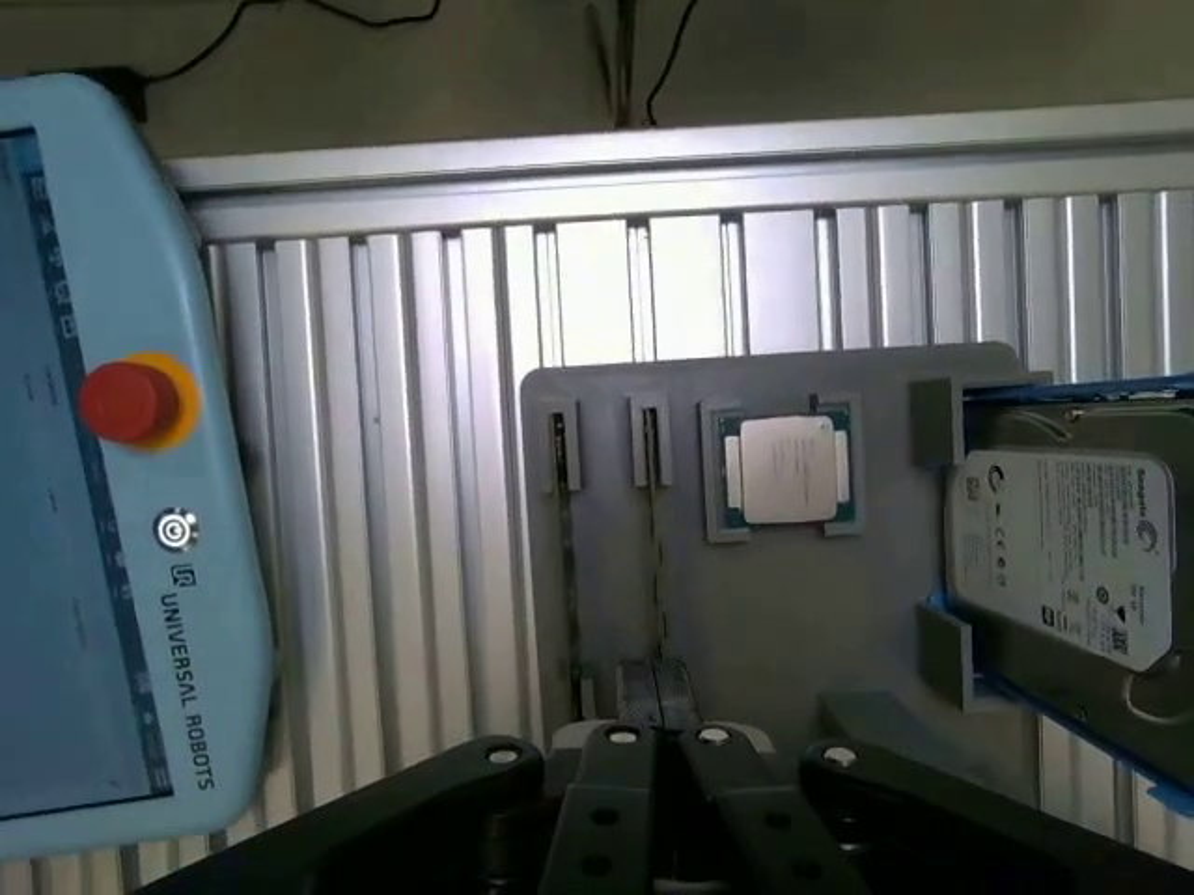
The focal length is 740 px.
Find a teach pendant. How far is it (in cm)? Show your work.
Pixel: (94, 468)
Edge pixels: (137, 131), (137, 841)
Apparent size = 841 - 131 = 710 px
Actual size ≈ 27.9 cm
Depth = focal length × actual size / apparent size = 740 × 27.9 / 710 = 29.1 cm
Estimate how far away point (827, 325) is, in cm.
31.4
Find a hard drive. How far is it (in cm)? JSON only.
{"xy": [1073, 562], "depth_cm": 22.1}
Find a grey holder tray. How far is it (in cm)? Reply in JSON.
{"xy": [784, 636], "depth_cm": 30.8}
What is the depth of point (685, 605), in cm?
30.8
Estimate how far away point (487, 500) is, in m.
0.320
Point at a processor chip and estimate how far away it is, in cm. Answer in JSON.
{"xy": [784, 468], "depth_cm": 29.3}
